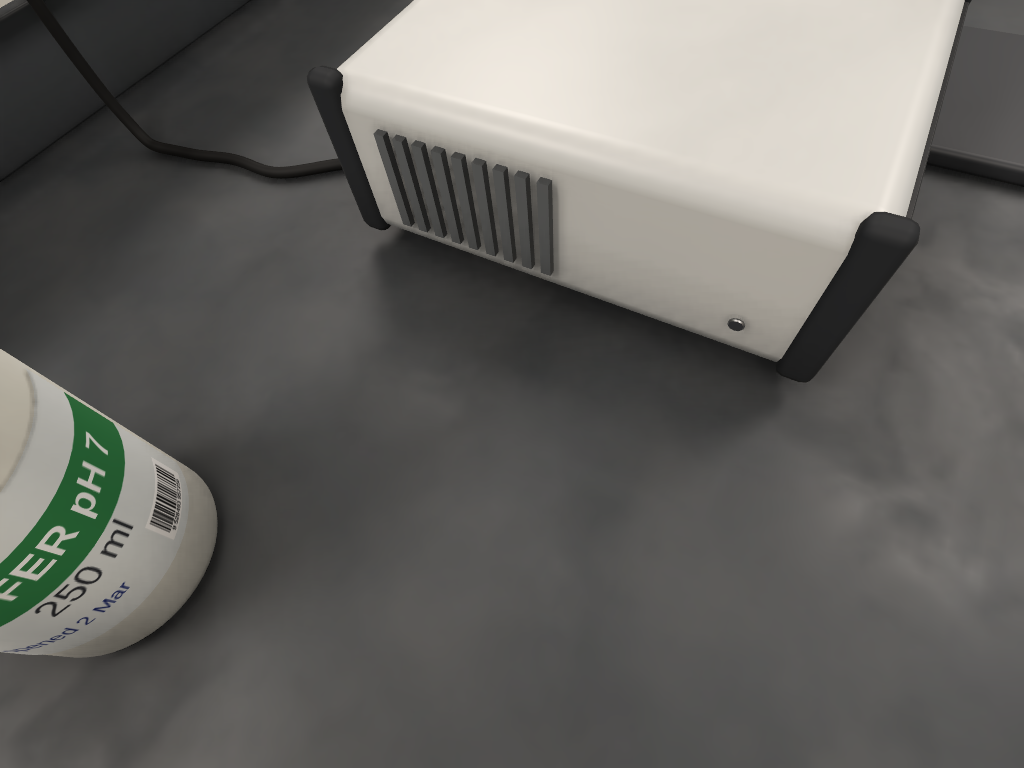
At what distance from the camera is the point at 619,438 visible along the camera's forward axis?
203mm

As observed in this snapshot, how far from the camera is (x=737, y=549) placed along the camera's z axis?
180mm

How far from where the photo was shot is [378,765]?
0.158 metres

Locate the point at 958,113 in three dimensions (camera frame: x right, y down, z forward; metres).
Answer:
(0.217, -0.131, 0.265)

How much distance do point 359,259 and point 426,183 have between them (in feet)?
0.222

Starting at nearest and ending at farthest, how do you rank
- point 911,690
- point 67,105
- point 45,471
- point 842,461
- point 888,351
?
point 45,471 < point 911,690 < point 842,461 < point 888,351 < point 67,105

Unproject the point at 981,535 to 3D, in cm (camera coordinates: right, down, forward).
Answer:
(15.2, 4.9, 17.6)

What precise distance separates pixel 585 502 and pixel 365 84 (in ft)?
0.552

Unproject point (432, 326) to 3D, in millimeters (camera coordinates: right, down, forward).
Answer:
(-35, -25, 237)

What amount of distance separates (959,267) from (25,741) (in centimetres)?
38.0

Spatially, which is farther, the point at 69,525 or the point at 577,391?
the point at 577,391

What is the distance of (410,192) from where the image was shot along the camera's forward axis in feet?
0.716

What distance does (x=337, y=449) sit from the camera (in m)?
0.210

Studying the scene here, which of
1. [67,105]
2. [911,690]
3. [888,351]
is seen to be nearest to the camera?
[911,690]

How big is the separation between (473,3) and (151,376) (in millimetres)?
204

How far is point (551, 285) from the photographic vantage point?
243 millimetres

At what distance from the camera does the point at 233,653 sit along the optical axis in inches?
6.94

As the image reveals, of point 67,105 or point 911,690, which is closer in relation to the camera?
point 911,690

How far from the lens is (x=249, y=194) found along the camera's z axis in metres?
0.291

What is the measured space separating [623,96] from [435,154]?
67 mm

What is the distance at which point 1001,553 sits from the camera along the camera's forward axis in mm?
173

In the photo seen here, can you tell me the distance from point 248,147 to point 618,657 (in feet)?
1.051

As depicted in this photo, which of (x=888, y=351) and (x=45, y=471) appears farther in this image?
(x=888, y=351)
